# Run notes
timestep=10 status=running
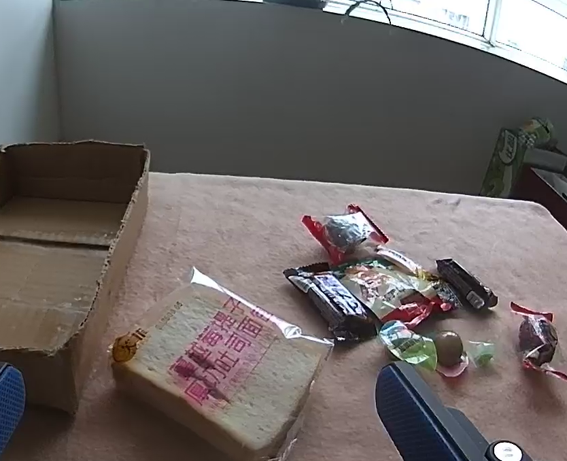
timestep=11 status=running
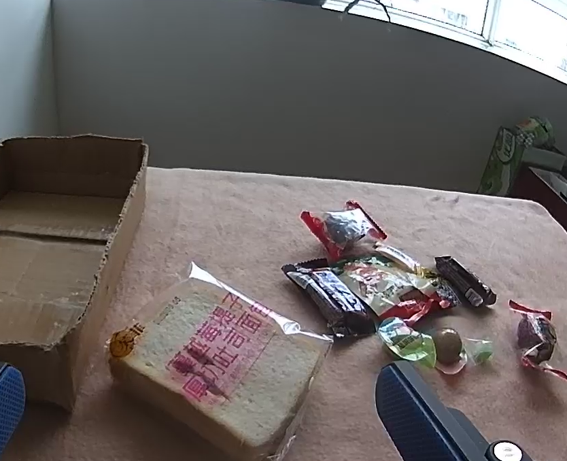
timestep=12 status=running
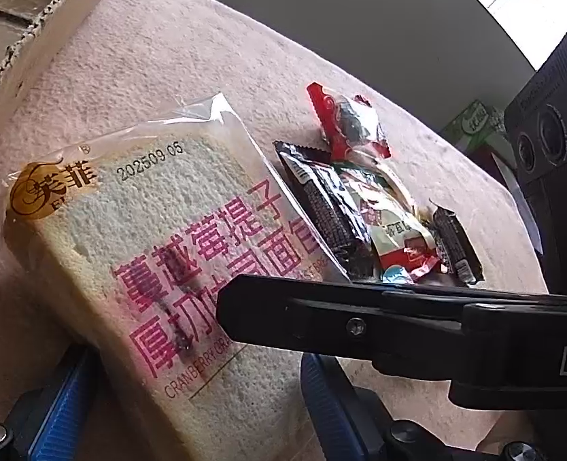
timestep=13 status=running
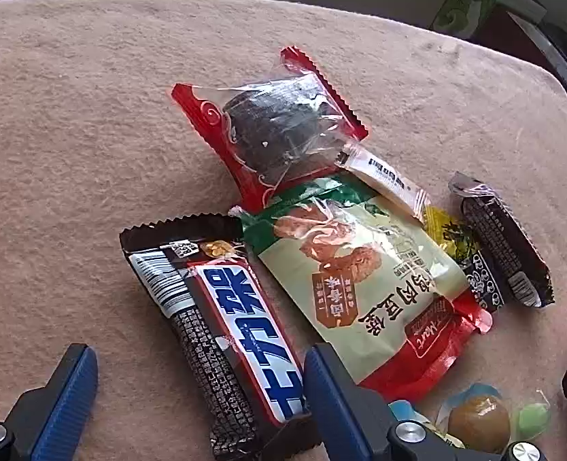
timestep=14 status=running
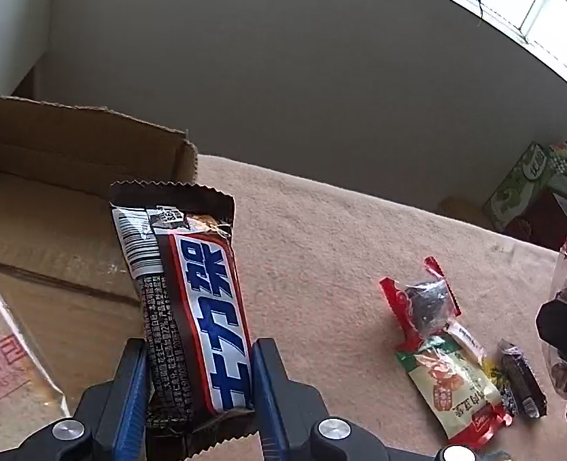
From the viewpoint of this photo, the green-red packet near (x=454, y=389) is 10.4 inches away.
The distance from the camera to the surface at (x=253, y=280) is 10.9 inches.
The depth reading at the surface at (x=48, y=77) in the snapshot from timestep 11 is 28.3 inches.
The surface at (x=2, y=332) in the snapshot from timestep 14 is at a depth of 5.7 inches.
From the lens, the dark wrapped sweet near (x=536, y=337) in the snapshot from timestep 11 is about 11.9 inches away.
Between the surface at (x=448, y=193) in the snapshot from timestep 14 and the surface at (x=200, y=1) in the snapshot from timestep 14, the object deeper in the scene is the surface at (x=448, y=193) in the snapshot from timestep 14.
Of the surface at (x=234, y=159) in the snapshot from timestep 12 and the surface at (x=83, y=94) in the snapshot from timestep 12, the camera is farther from the surface at (x=83, y=94) in the snapshot from timestep 12.
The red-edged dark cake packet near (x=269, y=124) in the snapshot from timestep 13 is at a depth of 5.6 inches.
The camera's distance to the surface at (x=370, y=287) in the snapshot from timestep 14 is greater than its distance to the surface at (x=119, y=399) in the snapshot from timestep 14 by 9.3 inches.
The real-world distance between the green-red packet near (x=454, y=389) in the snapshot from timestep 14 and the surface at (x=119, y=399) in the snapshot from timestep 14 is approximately 10.0 inches.
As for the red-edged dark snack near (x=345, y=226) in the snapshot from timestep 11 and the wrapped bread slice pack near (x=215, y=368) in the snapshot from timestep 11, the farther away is the red-edged dark snack.
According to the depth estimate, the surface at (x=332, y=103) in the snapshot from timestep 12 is 10.7 inches from the camera.
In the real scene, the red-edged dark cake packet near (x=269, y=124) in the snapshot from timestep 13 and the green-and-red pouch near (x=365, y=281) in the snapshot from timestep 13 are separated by 2.5 inches, point to point.
